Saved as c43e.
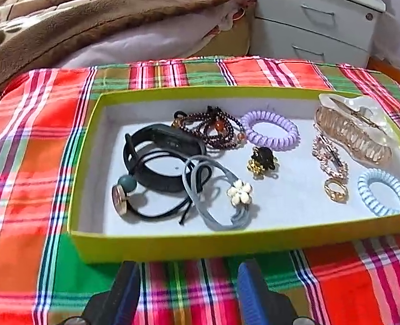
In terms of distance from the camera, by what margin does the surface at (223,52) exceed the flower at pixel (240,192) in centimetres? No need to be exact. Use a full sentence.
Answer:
The surface at (223,52) sits deeper in the scene than the flower at pixel (240,192), by 62 centimeters.
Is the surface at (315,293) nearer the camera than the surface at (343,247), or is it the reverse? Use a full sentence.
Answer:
Between the surface at (315,293) and the surface at (343,247), the lens is nearest to the surface at (315,293).
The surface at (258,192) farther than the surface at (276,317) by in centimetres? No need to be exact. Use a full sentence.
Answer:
Relative to the camera, the surface at (258,192) is deeper than the surface at (276,317) by 13 centimeters.
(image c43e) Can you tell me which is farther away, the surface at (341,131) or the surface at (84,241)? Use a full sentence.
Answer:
From the camera's viewpoint, the farther of the surface at (341,131) and the surface at (84,241) is the surface at (341,131).
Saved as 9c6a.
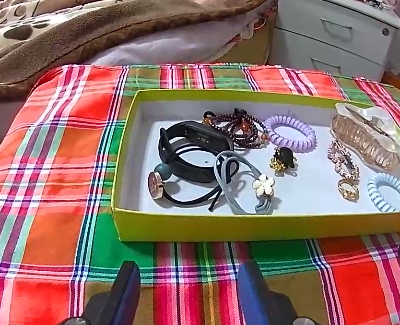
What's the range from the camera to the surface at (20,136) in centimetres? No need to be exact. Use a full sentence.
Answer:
In this image, the depth of the surface at (20,136) is roughly 26 centimeters.
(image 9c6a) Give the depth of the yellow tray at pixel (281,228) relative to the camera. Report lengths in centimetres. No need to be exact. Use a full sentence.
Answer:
The range from the camera to the yellow tray at pixel (281,228) is 18 centimeters.
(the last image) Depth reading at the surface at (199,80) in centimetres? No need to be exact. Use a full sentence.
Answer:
Relative to the camera, the surface at (199,80) sits at a depth of 36 centimeters.
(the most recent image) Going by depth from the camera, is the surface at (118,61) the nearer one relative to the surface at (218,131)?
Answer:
no
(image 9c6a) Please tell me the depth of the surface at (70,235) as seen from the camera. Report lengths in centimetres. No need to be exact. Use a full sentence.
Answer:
Measured from the camera, the surface at (70,235) is 19 centimeters away.
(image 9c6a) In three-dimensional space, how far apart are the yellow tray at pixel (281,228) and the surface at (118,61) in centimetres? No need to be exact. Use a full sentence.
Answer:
The 3D distance between the yellow tray at pixel (281,228) and the surface at (118,61) comes to 44 centimeters.
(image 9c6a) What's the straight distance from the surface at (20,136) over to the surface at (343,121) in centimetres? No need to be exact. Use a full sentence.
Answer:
The distance separating the surface at (20,136) and the surface at (343,121) is roughly 33 centimeters.
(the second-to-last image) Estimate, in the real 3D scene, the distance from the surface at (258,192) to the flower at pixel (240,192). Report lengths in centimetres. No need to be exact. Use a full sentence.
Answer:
The distance from the surface at (258,192) to the flower at pixel (240,192) is 2 centimeters.
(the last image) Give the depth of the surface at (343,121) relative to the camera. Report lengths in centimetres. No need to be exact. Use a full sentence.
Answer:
Relative to the camera, the surface at (343,121) sits at a depth of 27 centimeters.
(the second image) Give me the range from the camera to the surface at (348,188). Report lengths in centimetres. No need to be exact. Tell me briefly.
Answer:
The surface at (348,188) is at a depth of 24 centimeters.
